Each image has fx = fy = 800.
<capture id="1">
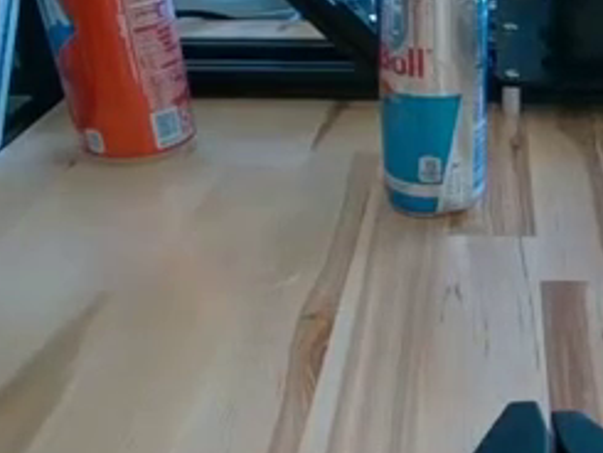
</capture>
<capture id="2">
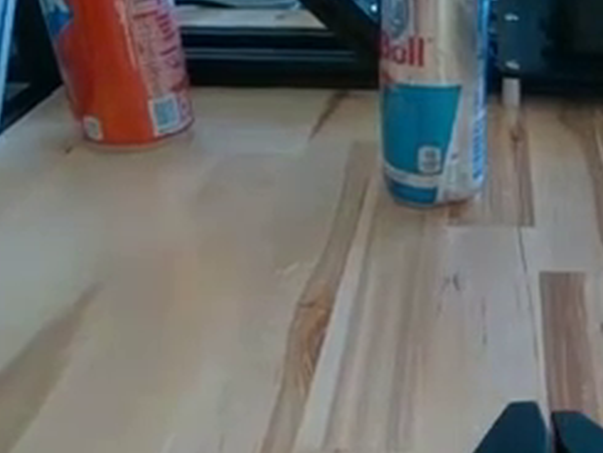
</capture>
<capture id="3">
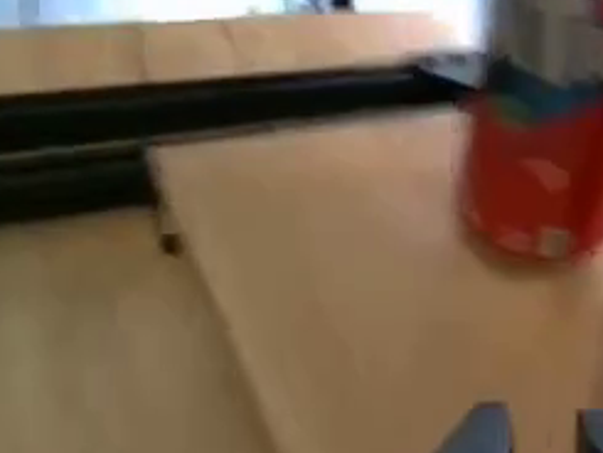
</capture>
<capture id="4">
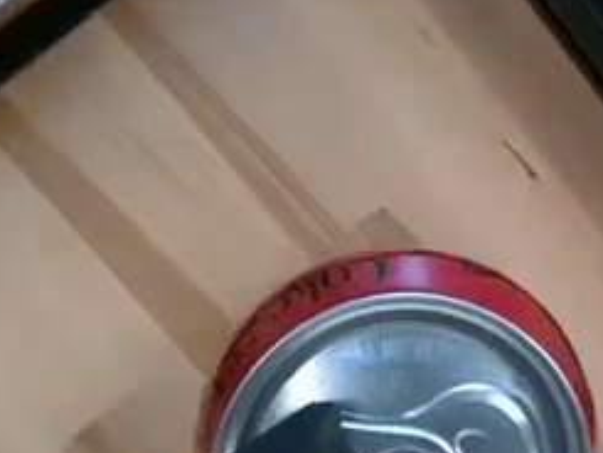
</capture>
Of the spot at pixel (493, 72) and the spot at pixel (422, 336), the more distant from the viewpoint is the spot at pixel (493, 72).
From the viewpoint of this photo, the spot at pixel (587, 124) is 23 centimeters away.
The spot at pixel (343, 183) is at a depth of 24 centimeters.
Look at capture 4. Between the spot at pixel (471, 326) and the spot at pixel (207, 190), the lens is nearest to the spot at pixel (471, 326).
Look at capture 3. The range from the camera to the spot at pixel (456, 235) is 30 centimeters.
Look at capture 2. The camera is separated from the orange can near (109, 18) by 45 centimeters.
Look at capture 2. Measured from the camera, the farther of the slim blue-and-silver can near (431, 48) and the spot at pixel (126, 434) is the slim blue-and-silver can near (431, 48).
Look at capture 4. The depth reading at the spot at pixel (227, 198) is 24 centimeters.
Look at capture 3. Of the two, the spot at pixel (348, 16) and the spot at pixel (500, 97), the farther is the spot at pixel (348, 16).
